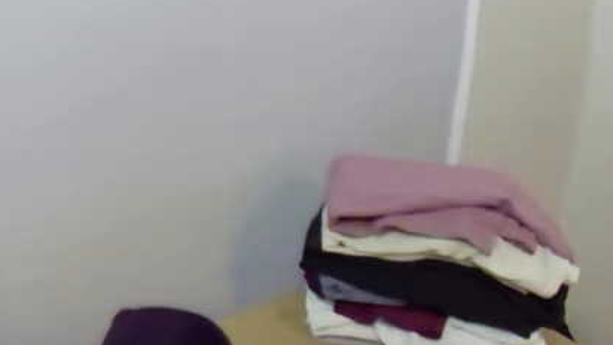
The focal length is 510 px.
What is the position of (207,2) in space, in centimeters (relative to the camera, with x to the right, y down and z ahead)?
(-11.6, -21.6, 60.9)

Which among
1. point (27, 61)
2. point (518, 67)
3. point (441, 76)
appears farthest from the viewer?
point (518, 67)

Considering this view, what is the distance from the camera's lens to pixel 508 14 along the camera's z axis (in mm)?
1128

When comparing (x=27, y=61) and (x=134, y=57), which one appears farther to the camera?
(x=134, y=57)

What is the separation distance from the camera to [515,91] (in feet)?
4.11

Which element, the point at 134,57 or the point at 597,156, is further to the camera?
the point at 597,156

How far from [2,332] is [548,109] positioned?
59.84 inches

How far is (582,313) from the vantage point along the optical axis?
1.80m

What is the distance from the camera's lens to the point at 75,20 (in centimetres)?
50.0

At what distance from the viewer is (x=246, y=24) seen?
25.98 inches

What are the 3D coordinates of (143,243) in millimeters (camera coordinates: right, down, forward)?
(-212, 90, 641)

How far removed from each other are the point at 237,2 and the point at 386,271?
385mm

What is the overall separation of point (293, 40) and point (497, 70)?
63.9 centimetres

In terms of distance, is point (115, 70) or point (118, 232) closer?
point (115, 70)

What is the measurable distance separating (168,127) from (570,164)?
5.432 ft

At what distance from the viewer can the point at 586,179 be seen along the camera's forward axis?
1.74 m

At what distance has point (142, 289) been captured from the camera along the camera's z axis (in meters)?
0.66

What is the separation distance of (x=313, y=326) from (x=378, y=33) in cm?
49.8

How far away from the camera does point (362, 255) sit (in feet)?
1.94

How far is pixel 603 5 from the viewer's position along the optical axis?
1.58 meters

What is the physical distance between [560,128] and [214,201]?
1.36 meters

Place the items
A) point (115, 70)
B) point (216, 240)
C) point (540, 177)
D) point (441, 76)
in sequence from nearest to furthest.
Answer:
1. point (115, 70)
2. point (216, 240)
3. point (441, 76)
4. point (540, 177)

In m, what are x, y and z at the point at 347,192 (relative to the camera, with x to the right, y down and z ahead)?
(0.049, 0.023, 0.608)
